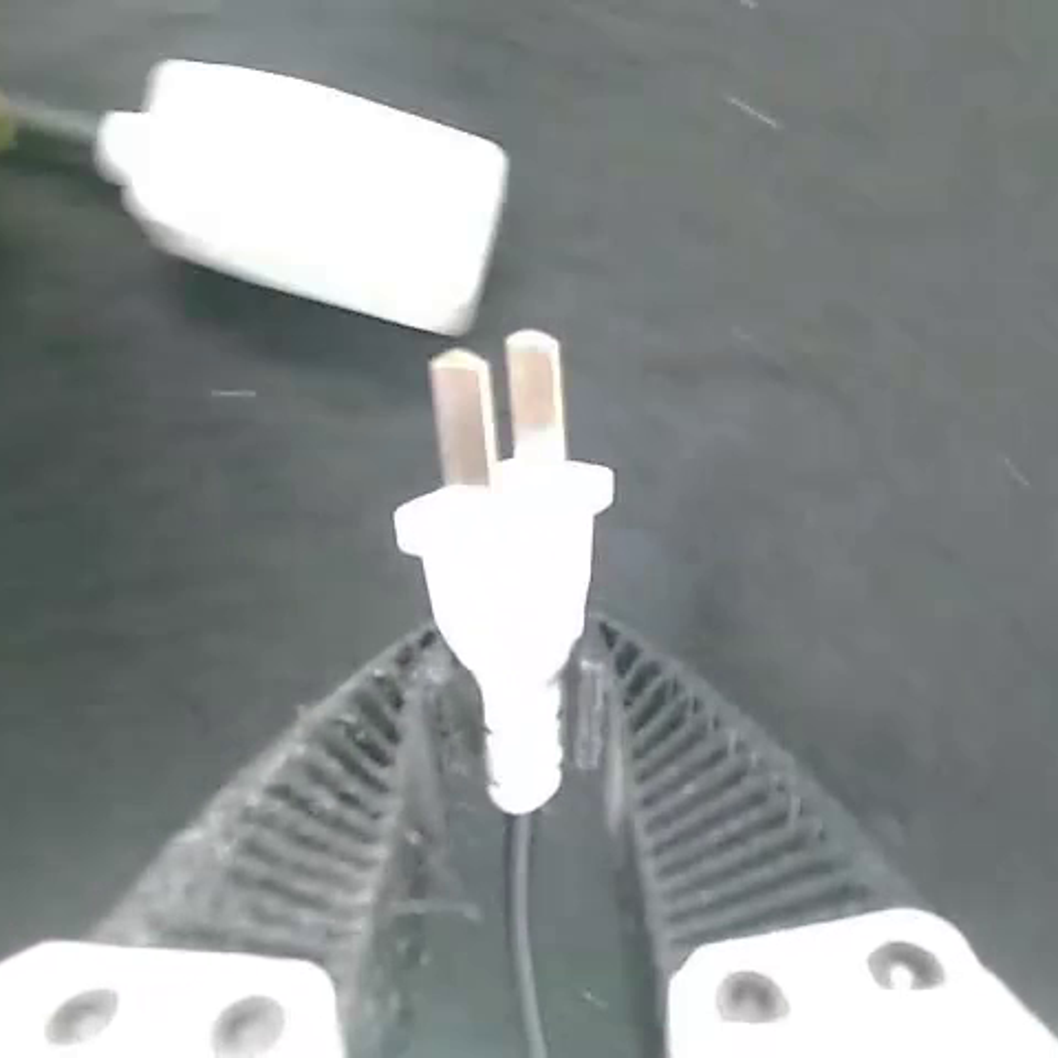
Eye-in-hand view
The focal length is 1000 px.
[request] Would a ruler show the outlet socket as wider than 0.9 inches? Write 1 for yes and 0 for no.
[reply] 1
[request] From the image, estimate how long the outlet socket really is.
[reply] 2.8 inches
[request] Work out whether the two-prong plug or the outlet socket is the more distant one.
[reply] the outlet socket
